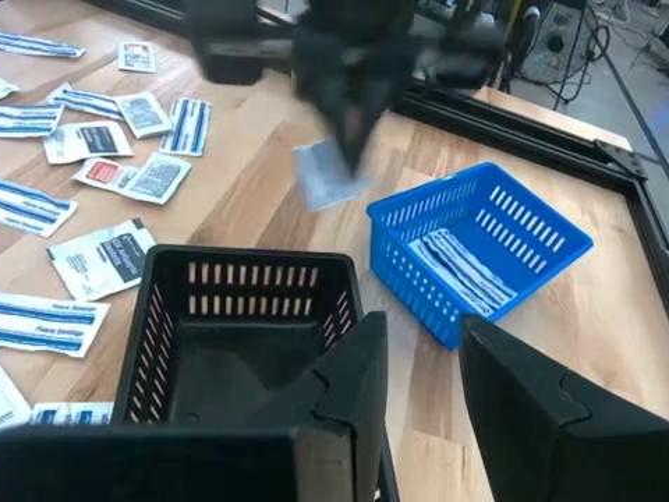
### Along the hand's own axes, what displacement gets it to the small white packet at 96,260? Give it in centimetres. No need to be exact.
19 left, 5 down and 17 forward

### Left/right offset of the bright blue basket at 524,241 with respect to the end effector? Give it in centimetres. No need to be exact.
11 right

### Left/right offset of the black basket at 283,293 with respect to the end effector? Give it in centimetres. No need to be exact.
7 left

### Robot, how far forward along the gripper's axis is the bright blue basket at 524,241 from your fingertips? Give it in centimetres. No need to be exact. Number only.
27

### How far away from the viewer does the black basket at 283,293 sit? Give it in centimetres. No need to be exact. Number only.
28

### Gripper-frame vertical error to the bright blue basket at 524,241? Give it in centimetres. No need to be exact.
7 down

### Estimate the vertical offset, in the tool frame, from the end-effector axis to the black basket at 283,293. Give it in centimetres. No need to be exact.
7 down

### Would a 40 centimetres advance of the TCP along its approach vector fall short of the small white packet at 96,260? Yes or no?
No.

